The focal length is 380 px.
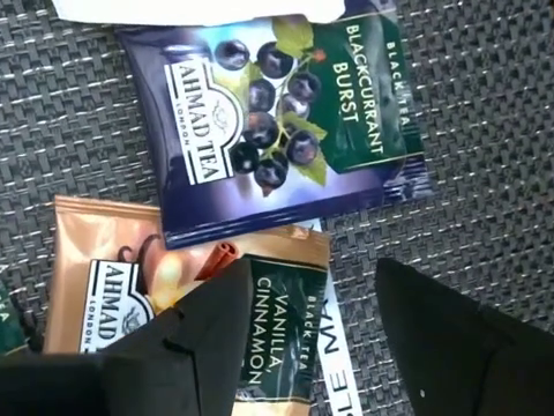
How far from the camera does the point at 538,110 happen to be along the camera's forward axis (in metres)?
0.11

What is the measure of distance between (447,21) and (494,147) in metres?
0.04

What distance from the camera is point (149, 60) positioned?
0.10 m

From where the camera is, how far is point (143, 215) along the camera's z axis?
99 millimetres

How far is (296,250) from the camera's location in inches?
4.02

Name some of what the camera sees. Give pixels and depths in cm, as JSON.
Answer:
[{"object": "Blackcurrant Burst packet", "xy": [277, 120], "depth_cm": 9.8}, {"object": "Vanilla Cinnamon packet", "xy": [277, 326], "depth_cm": 10.3}]

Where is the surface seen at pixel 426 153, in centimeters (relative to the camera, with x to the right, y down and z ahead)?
(4.2, -1.6, 10.5)

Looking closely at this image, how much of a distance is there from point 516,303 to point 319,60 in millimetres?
91

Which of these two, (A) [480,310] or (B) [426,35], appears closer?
(A) [480,310]

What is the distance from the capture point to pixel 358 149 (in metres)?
0.10

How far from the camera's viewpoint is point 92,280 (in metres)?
0.10

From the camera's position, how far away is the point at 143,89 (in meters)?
0.10

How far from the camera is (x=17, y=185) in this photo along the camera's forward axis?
0.10m

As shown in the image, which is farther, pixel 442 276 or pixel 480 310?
pixel 442 276

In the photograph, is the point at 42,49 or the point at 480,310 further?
the point at 42,49

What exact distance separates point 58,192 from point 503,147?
12.5 cm

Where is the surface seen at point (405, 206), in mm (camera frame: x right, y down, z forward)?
(37, -1, 106)

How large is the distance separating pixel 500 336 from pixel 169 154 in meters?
0.08
